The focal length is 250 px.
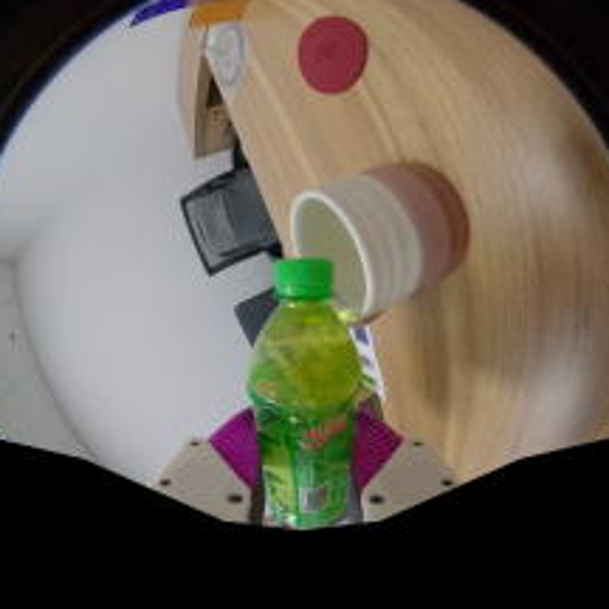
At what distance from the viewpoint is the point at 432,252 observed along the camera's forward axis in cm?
10.8

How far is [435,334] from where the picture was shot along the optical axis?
183 mm

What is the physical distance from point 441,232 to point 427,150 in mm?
57

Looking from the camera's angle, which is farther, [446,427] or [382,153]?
[446,427]

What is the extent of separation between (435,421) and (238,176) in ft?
3.335

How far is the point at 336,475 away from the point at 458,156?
0.183 meters

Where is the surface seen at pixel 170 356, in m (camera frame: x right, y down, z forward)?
(-0.815, 0.316, 1.320)

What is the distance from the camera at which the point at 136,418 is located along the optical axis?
1.250 meters

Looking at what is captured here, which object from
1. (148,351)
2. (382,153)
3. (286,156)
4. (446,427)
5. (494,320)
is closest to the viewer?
(494,320)

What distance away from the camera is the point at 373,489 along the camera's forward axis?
0.208 feet

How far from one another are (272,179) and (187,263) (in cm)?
116.4

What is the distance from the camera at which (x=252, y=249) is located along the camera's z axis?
99.8cm

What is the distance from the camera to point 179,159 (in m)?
1.177

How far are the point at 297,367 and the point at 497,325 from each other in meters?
0.131

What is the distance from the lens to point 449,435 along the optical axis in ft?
0.681

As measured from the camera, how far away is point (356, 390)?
0.331 feet

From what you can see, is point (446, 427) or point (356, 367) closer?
point (356, 367)

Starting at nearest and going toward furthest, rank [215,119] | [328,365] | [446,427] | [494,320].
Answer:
[328,365] < [494,320] < [446,427] < [215,119]

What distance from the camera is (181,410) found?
1.374m

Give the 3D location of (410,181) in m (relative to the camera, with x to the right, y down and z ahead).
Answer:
(0.054, -0.063, 0.106)

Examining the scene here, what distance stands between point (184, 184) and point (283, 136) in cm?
130.9

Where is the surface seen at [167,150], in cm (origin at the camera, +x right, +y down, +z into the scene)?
(-85.8, -96.9, 113.3)
